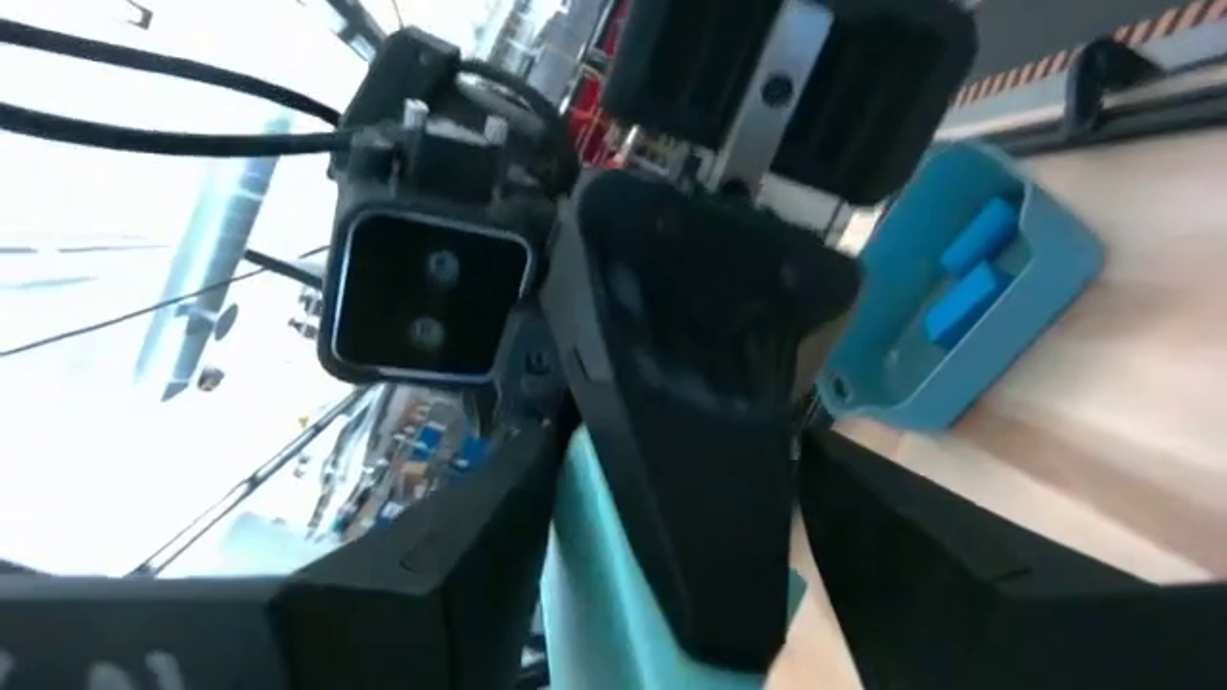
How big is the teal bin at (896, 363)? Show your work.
Physical span ≈ 19.1 cm
Opposite edges: (835, 414), (1038, 187)
Span in pixels = √((1038 − 835)² + (414 − 187)²) = 305 px
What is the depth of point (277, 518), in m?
3.970
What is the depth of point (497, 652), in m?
0.075
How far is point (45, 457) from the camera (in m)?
3.066
